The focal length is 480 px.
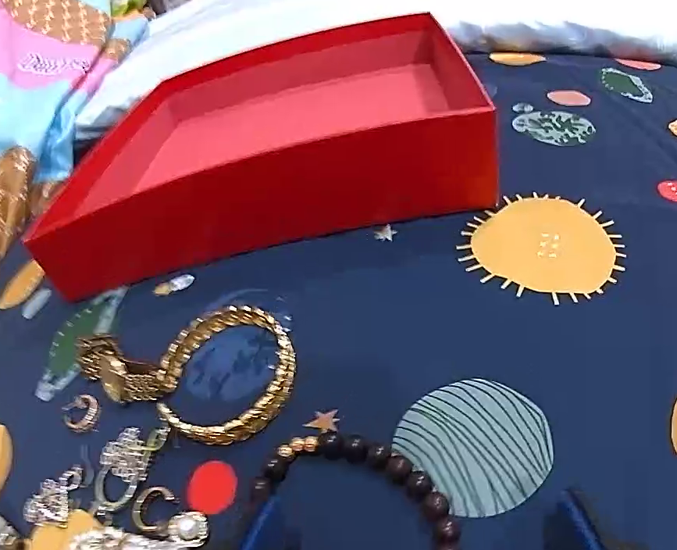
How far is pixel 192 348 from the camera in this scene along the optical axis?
19.7 centimetres

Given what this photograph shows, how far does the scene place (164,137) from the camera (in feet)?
1.293

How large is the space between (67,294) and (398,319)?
193 mm

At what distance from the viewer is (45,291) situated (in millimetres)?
279

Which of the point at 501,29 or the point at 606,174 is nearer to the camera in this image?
the point at 606,174

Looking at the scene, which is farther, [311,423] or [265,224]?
[265,224]

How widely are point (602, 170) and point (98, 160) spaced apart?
310 millimetres

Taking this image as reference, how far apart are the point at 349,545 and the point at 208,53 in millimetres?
490

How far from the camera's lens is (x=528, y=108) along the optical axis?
29.0 centimetres

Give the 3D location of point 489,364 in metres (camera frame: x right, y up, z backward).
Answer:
(0.050, -0.029, -0.154)

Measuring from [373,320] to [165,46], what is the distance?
0.572m

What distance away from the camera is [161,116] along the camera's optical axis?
1.284 ft

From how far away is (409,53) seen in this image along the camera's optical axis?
0.381 meters

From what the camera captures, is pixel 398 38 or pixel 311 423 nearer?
pixel 311 423

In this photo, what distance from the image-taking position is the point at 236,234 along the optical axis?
0.737 feet

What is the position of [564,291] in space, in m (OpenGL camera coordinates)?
(0.084, -0.004, -0.168)

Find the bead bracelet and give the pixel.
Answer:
[375, 531]

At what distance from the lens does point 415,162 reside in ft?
0.652
